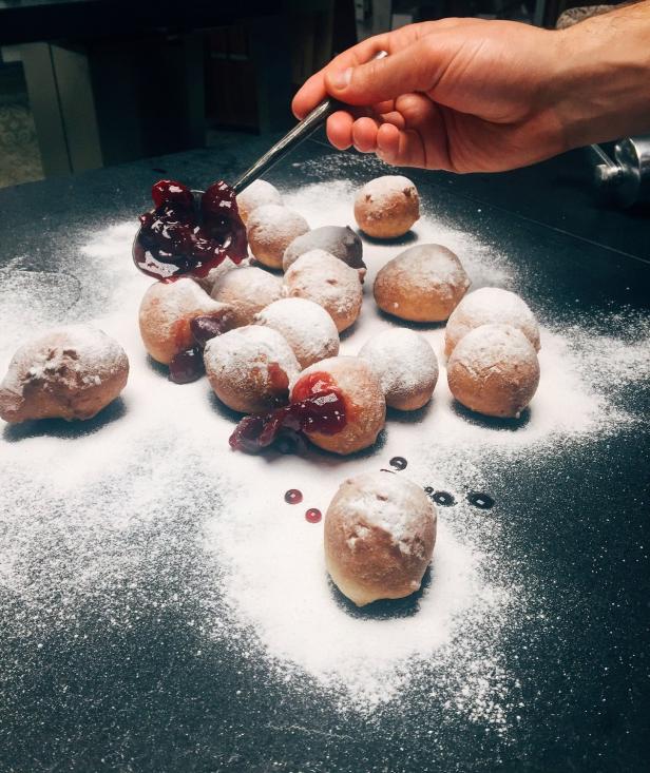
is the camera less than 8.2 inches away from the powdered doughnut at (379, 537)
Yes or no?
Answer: No.
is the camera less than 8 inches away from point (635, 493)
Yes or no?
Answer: No.
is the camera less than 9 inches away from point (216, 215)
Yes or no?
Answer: No.
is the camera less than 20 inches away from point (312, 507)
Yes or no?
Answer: Yes.
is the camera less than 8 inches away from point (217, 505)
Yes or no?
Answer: No.
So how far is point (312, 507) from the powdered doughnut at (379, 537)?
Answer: Close to 5.0 centimetres.
